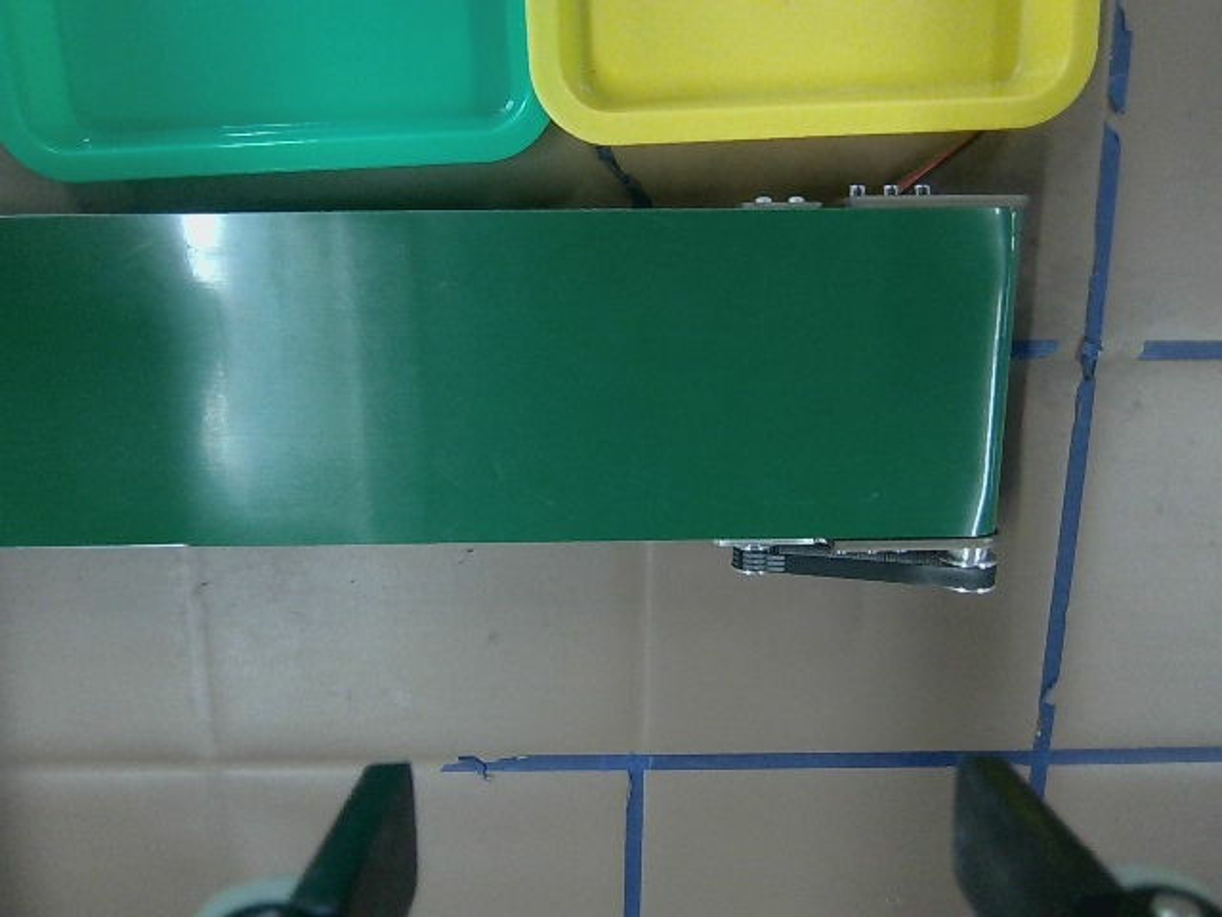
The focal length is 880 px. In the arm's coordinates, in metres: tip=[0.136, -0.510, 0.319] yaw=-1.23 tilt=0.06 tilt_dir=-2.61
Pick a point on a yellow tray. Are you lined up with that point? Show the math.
Yellow tray: pixel (631, 71)
Where the gripper would land: (636, 503)
Gap right in the picture ≈ 0.003 m
Gap up in the picture ≈ 0.203 m
Picture right, in the arm's axes = (cos(yaw), sin(yaw)) = (cos(-1.23), sin(-1.23)) = (0.334, -0.942)
Picture up, in the arm's axes = (-sin(yaw), cos(yaw)) = (0.942, 0.334)
Move = gap right × picture right + gap up × picture up = 0.003 × (0.334, -0.942) + 0.203 × (0.942, 0.334) = (0.192, 0.065) m
Target = tip + move = (0.136, -0.510) + (0.192, 0.065) = (0.328, -0.445) m
Distance to move = √(0.192² + 0.065²) = 0.203 m
Lined up (within 0.02 m)? 0.203 ≥ 0.02, so no
